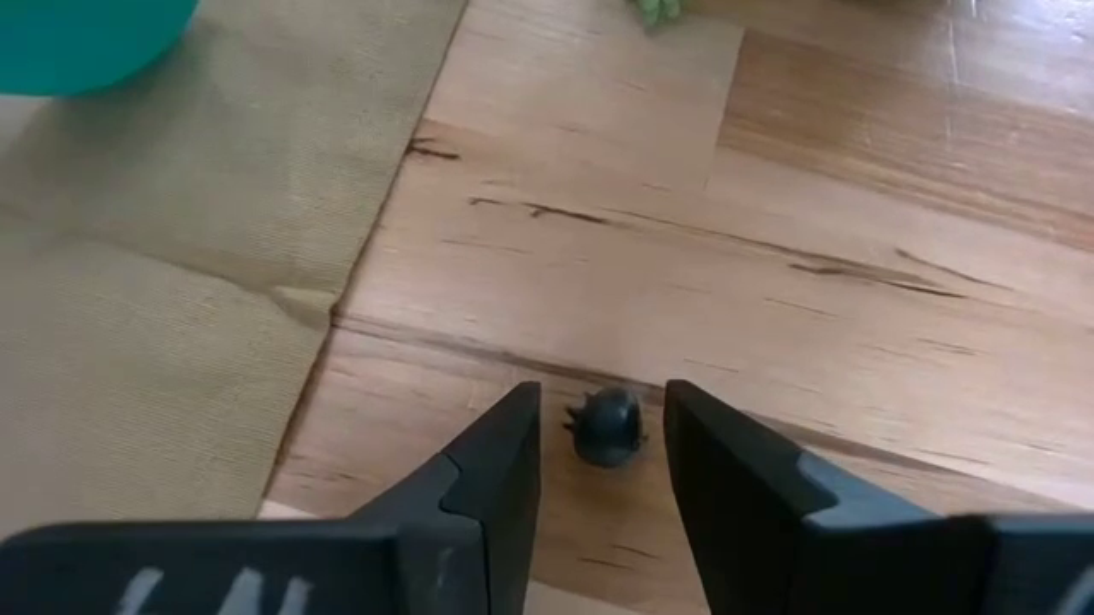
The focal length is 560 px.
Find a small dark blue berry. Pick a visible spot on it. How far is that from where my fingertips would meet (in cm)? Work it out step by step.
Where the fingertips would meet: pixel (612, 402), depth: about 10.9 cm
Small dark blue berry: pixel (605, 426), depth: about 11.0 cm
Ahead = object depth - fingertip depth = 11.0 - 10.9 = 0.1 cm
Right of the fingertips: about -0.1 cm
Down from the fingertips: about 0.5 cm
Total distance = sqrt(ahead^2 + right^2 + down^2) = sqrt(0.1^2 + (-0.1)^2 + 0.5^2) = 0.5 cm
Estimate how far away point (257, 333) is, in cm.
11.9
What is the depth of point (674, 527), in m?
0.112
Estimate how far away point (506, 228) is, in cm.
12.4
